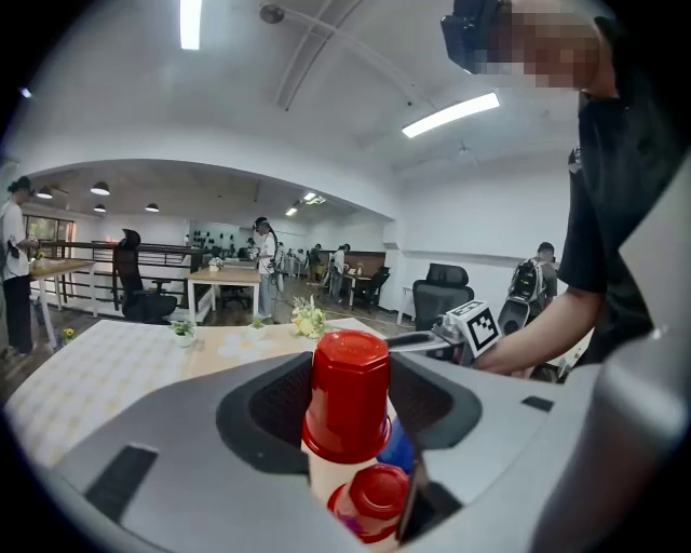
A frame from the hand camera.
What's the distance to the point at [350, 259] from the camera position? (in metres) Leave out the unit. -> 4.948
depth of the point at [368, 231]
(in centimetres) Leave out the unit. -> 438.5
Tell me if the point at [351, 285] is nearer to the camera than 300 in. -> Yes
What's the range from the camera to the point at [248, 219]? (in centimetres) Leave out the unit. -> 470.3
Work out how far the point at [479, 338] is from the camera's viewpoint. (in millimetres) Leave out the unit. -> 200
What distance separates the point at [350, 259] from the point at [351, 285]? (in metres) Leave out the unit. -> 1.211
